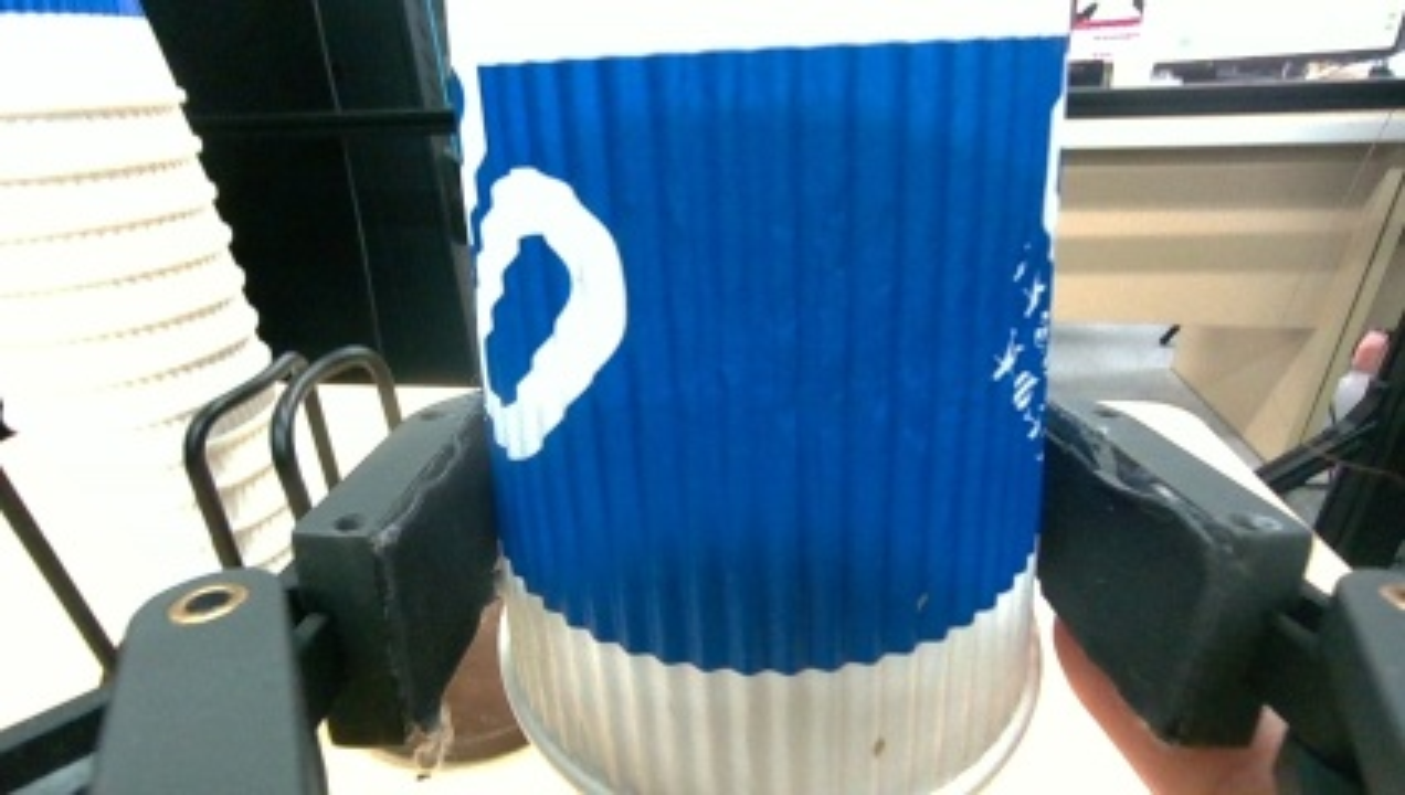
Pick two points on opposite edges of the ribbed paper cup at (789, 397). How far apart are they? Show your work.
True size ≈ 5.6 cm
Endpoints: (485, 397), (1045, 397)
Size in pixels = 1045 - 485 = 560 px
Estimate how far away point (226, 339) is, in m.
0.244
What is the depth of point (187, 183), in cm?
22.7
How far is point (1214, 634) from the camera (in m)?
0.065
